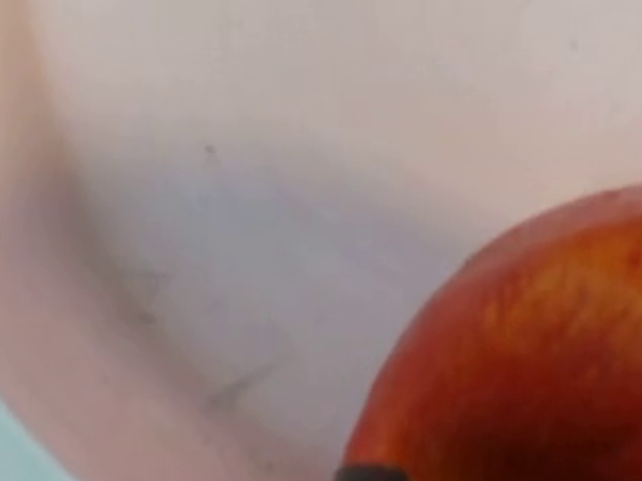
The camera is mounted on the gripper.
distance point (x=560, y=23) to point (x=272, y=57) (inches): 1.7
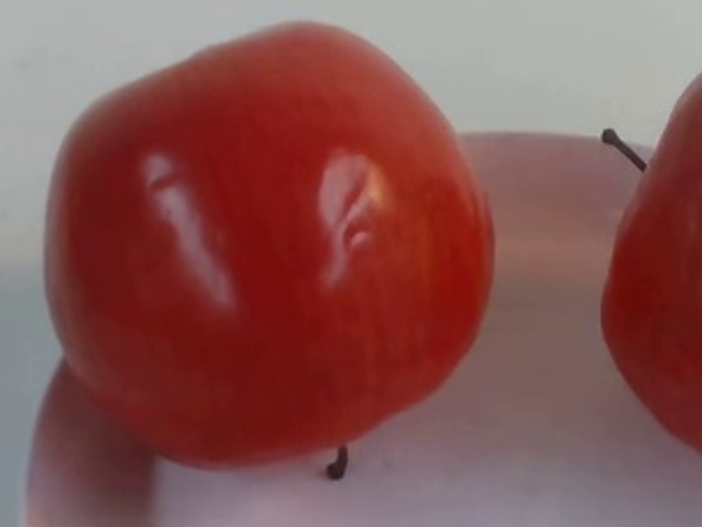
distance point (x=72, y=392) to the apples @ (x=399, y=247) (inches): 3.5
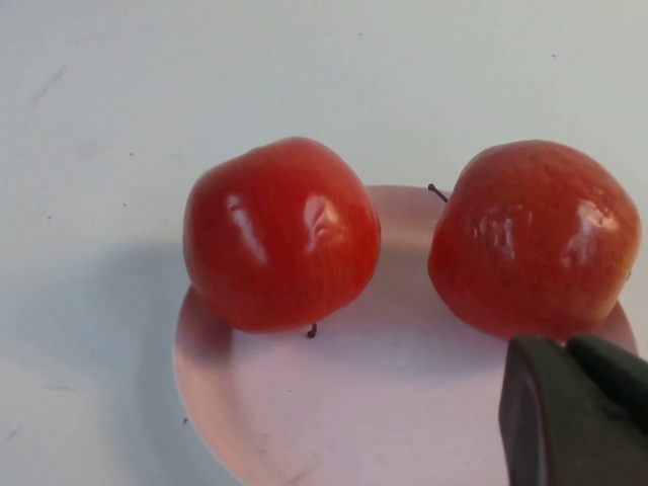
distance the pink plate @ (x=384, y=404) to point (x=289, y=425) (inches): 1.5
